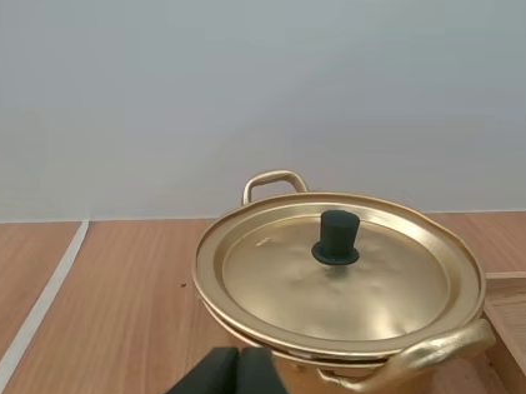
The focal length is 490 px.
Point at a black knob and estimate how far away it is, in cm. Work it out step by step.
Position in the image: (336, 250)
Endpoints: (335, 264), (337, 211)
Span in pixels = √((337 − 335)² + (264 − 211)²) = 53 px
Real span ≈ 3.1 cm
Distance from the camera = focal length × real span / span in pixels = 490 × 3.1 / 53 = 28.7 cm
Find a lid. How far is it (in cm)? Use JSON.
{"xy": [319, 275], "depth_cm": 27.0}
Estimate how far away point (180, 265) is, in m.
0.417
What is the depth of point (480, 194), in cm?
50.5
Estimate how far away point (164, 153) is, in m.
0.454
